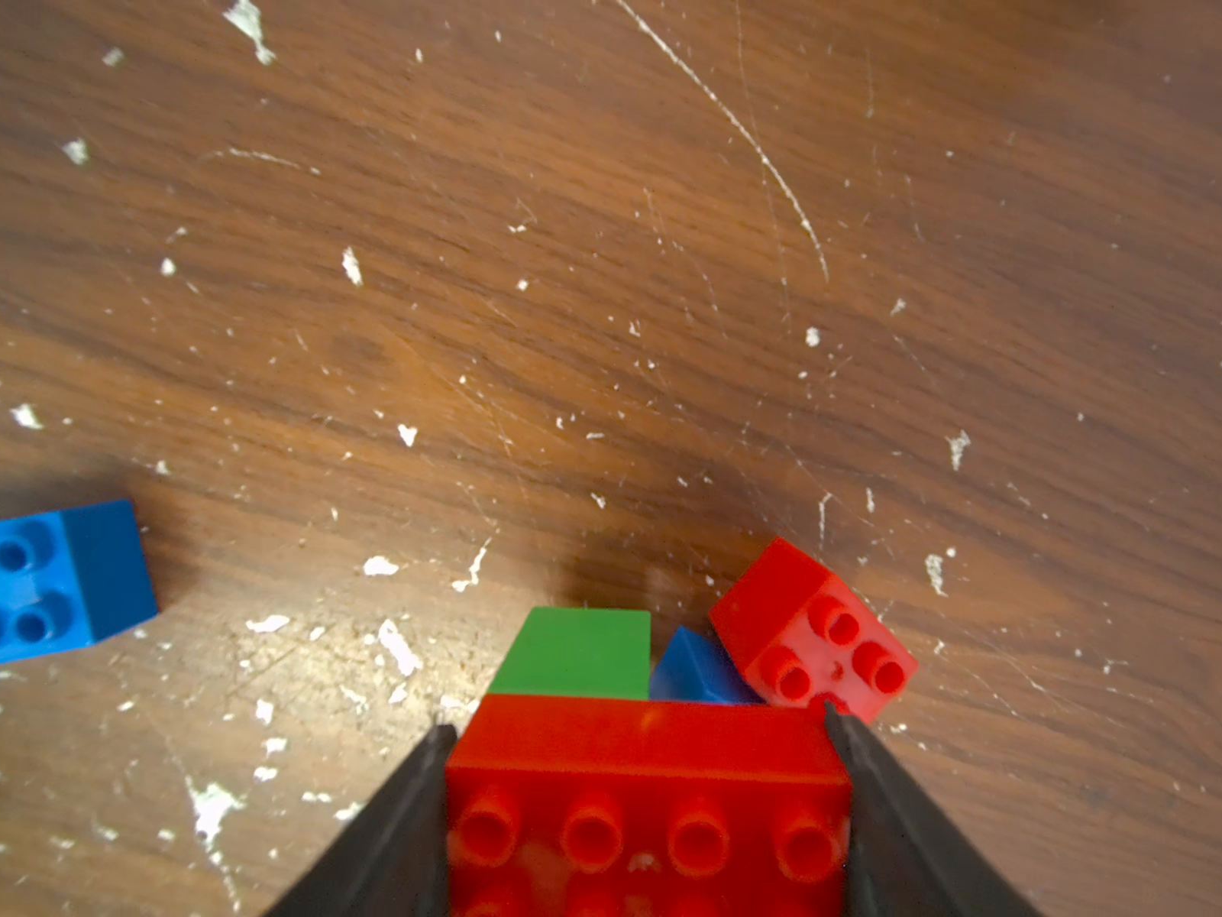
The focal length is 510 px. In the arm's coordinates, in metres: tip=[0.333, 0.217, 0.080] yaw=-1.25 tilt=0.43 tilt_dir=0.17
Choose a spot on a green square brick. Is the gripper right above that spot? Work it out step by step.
Green square brick: pixel (581, 651)
Spot straight below the gripper: (631, 756)
Error right in the image ~ -0.010 m
Error up in the image ~ 0.011 m
Image right, in the arm's axes = (cos(yaw), sin(yaw)) = (cos(-1.25), sin(-1.25)) = (0.315, -0.949)
Image up, in the arm's axes = (-sin(yaw), cos(yaw)) = (0.949, 0.315)
Move = error right * image right + error up * image up = -0.010 * (0.315, -0.949) + 0.011 * (0.949, 0.315) = (0.007, 0.013) m
Goal = tip + move = (0.333, 0.217) + (0.007, 0.013) = (0.340, 0.230) m
Distance to move = sqrt(0.007**2 + 0.013**2) = 0.015 m
Lined up (within 0.02 m)? 0.015 < 0.02, so yes
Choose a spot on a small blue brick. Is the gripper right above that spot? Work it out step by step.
Small blue brick: pixel (698, 676)
Spot straight below the gripper: (631, 756)
Error right in the image ~ 0.018 m
Error up in the image ~ 0.000 m
Image right, in the arm's axes = (cos(yaw), sin(yaw)) = (cos(-1.25), sin(-1.25)) = (0.315, -0.949)
Image up, in the arm's axes = (-sin(yaw), cos(yaw)) = (0.949, 0.315)
Move = error right * image right + error up * image up = 0.018 * (0.315, -0.949) + 0.000 * (0.949, 0.315) = (0.006, -0.017) m
Goal = tip + move = (0.333, 0.217) + (0.006, -0.017) = (0.339, 0.200) m
Distance to move = sqrt(0.006**2 + (-0.017)**2) = 0.018 m
Lined up (within 0.02 m)? 0.018 < 0.02, so yes
